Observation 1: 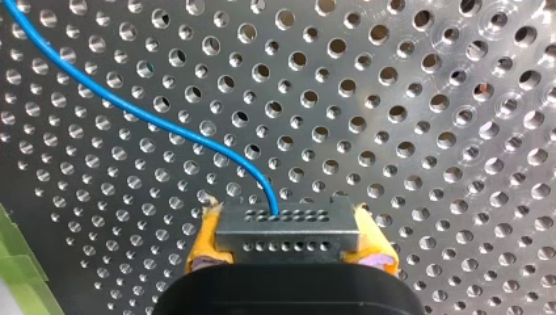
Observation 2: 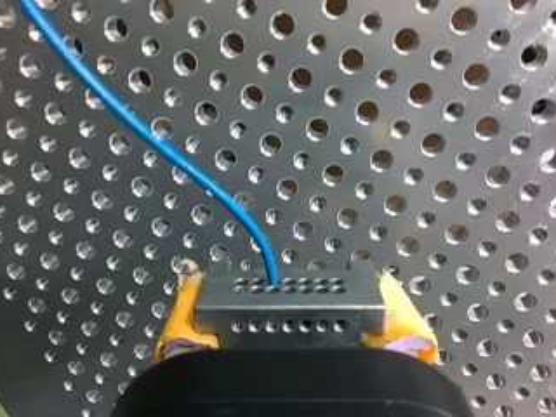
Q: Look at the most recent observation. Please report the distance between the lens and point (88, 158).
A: 228 mm
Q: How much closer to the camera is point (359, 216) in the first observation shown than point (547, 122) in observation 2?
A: 72 mm
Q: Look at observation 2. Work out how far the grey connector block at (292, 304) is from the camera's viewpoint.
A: 109 mm
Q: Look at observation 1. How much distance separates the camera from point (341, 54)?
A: 193 mm
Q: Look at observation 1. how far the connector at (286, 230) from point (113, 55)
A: 159 mm
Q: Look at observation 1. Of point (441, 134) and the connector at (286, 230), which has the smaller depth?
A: The connector at (286, 230)
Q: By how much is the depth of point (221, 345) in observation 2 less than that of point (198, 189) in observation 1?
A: 126 mm
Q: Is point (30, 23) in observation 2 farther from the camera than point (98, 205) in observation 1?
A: No
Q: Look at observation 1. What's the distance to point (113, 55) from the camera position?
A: 213 mm
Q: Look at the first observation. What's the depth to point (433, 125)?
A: 199 mm
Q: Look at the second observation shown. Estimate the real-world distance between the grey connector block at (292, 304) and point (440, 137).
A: 123 mm
